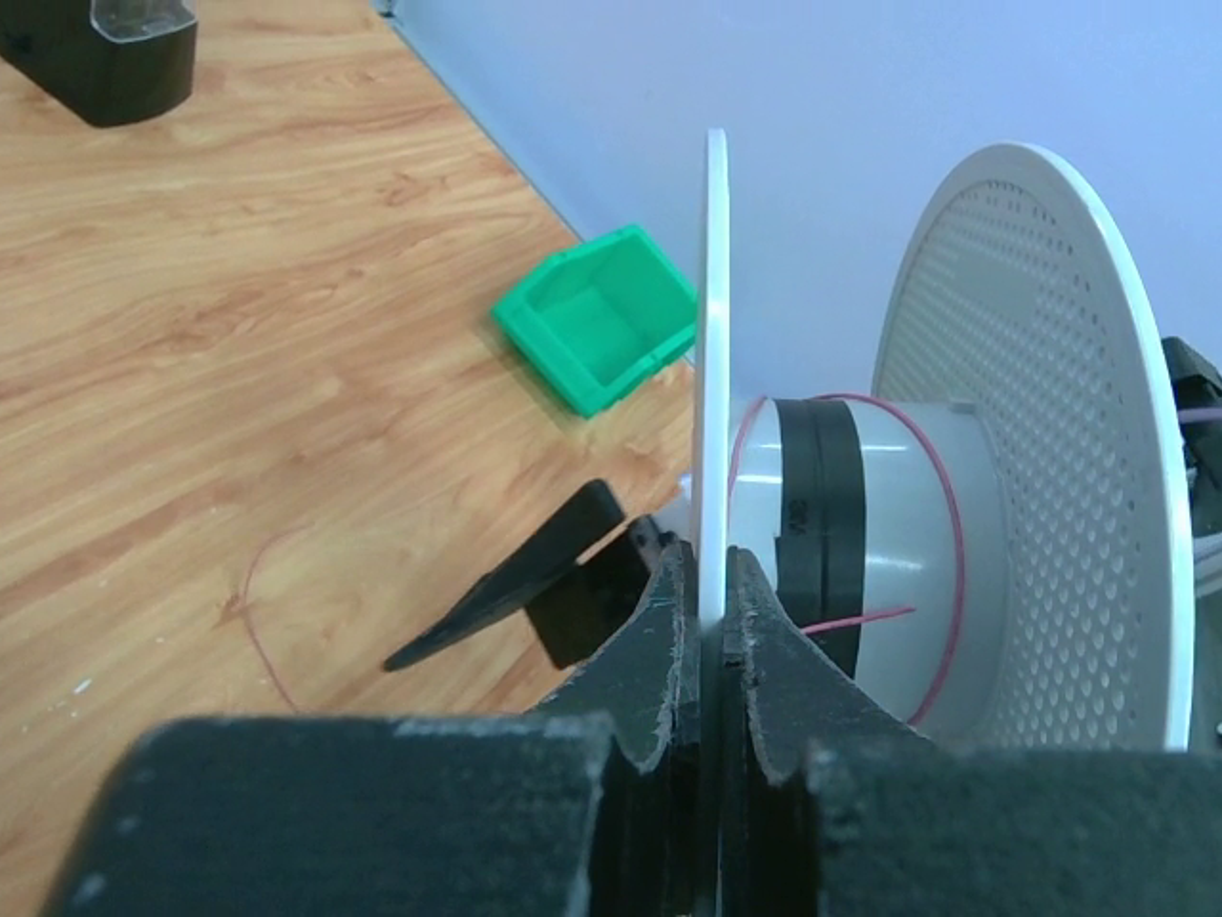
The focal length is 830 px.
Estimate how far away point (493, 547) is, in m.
0.588
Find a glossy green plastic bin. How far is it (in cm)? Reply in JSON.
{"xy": [594, 316], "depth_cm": 80.2}
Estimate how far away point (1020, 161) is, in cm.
15.7
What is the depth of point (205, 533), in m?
0.465
